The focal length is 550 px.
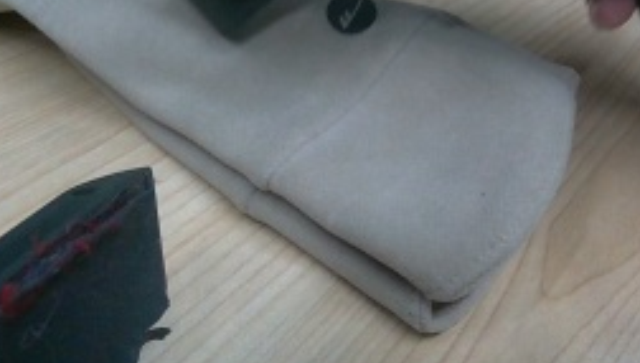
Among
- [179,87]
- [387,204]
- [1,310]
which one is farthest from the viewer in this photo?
[179,87]

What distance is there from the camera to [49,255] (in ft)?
0.215

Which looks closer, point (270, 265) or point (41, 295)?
point (41, 295)

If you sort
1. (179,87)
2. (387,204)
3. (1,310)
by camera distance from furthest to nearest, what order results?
(179,87), (387,204), (1,310)

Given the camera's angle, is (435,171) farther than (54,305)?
Yes

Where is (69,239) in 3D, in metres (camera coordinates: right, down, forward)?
(-0.029, 0.007, 0.069)

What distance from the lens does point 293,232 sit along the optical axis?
14.5 cm

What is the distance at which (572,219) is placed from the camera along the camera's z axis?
0.483ft

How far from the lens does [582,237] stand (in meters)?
0.143

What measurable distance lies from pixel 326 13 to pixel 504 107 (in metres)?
0.062

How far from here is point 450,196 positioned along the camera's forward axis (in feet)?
0.436

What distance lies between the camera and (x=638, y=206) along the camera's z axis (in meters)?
0.149

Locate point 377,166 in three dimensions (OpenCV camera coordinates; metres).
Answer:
(0.015, -0.004, 0.142)

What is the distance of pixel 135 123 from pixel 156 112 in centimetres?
1.3

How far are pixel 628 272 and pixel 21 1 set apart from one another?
19.8 cm

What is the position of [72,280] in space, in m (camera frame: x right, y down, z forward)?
(-0.028, 0.011, 0.067)

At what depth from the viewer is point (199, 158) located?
0.164 meters

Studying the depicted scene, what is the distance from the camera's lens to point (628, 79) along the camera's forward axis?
18.8 centimetres

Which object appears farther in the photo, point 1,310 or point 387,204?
point 387,204

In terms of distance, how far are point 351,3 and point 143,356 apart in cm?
11.4

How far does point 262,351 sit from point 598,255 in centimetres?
8.9

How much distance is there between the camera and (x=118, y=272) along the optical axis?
0.076 metres

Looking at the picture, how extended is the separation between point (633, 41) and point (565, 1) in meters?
0.036
